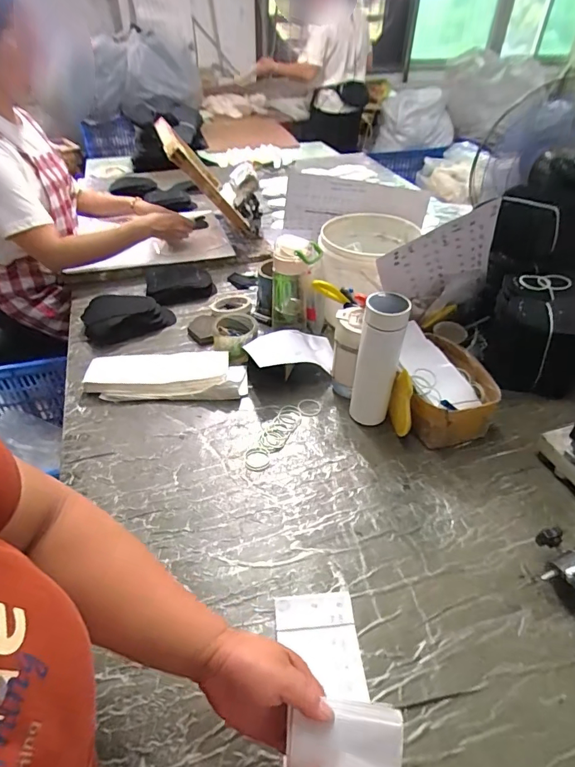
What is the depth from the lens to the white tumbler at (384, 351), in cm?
70.1
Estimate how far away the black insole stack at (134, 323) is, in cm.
96.4
